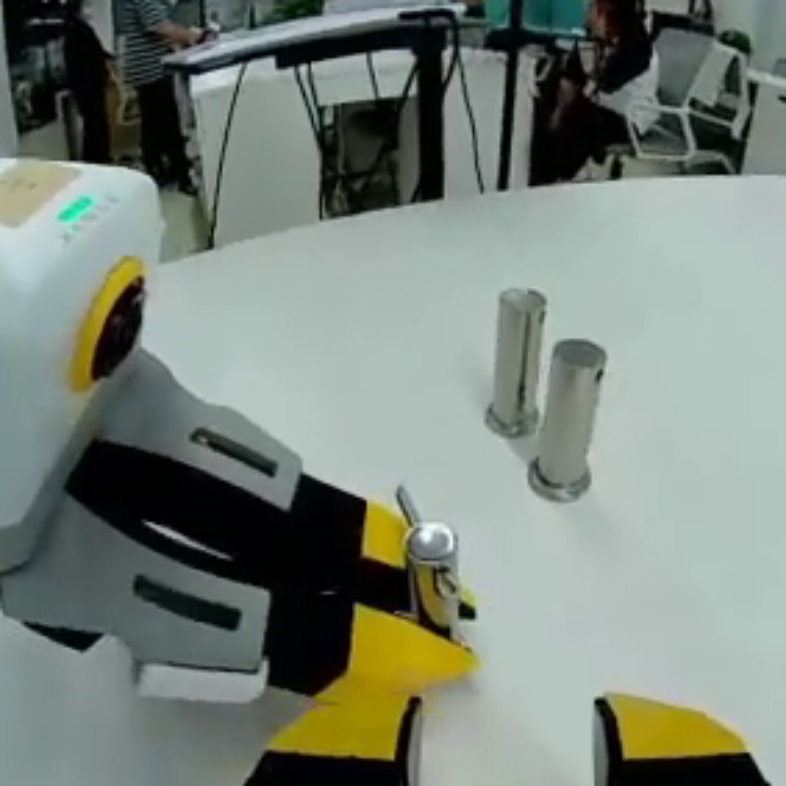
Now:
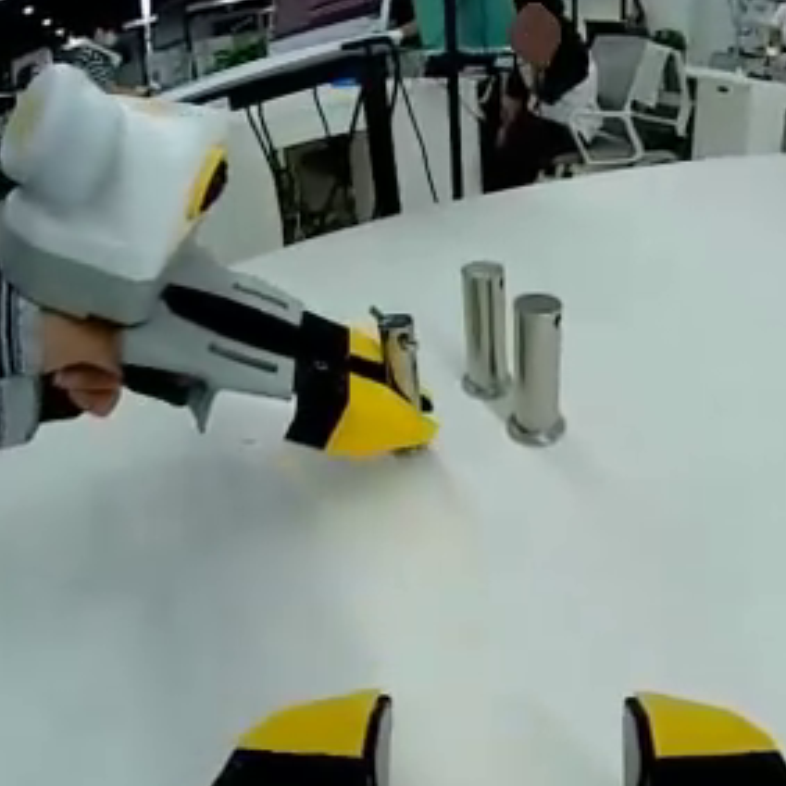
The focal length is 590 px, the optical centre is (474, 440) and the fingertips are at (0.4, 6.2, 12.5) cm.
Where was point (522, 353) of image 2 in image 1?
[556, 403]
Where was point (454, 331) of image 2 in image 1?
[483, 353]
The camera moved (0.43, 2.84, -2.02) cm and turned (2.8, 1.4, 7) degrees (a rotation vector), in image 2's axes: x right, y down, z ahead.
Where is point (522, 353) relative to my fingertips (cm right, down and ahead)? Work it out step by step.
In image 1: (556, 403)
Lens distortion: small
Corrected for the turn = (556, 403) rotated by (-2.8, -1.4, -7) degrees = (538, 423)
Disparity in y = 423 - 353 = 70 px
Pixels from centre = 423 - 440 = -17 px
Depth = (focal length · move down - pixels from centre · move ahead) / disparity = (590 · 2.84 - (-17) · (-2.02)) / 70 = (1675.6 - 34.34) / 70 = 1641.26 / 70 = 23.4 cm
Right of the camera = (x - centre x) · depth / focal length = (522 - 474) · 23.4 / 590 = 1.9 cm
Down from the camera = (y - centre y) · depth / focal length = (353 - 440) · 23.4 / 590 = -3.5 cm
From the fingertips = (right, down, depth) - fingertips = (1.9, -3.5, 23.4) - (0.4, 6.2, 12.5) = (1.5, -9.7, 10.9) cm
Between the fingers? no
